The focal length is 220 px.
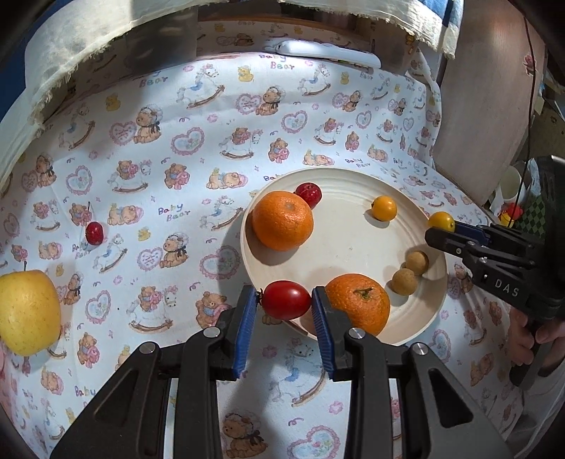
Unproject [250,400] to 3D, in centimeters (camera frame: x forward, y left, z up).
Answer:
(11.4, 2.1, -11.1)

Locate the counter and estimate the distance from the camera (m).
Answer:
(198, 148), 0.208 m

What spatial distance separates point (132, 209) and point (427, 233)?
1.009ft

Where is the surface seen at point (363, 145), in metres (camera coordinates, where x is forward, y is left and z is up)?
(0.322, -0.138, 0.152)

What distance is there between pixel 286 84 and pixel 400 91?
0.750 ft

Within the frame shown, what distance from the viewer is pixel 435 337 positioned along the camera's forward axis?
141 millimetres

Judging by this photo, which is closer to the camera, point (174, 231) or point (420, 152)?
point (174, 231)

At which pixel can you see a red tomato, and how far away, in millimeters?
[285,300], 114 millimeters

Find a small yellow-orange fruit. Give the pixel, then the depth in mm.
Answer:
[384,208], 205 mm

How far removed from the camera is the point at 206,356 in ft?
0.212

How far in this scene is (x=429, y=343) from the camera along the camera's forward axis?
0.456 feet

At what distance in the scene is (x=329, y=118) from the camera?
262 mm

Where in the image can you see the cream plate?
(339, 177)

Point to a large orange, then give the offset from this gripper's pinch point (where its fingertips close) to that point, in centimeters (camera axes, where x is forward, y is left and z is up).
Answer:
(283, 221), offset (3.0, -0.2, 4.6)

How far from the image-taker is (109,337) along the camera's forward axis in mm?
125

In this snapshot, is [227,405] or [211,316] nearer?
[227,405]

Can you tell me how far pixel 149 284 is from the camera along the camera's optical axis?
161 mm

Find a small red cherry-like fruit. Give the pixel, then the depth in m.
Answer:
(94, 233), 0.168 m

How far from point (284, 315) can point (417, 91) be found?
0.435 meters

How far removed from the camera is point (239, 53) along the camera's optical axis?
173mm

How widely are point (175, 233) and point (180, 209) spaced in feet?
0.116

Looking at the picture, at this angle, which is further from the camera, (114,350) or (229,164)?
(229,164)

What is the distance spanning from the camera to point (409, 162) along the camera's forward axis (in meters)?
0.373
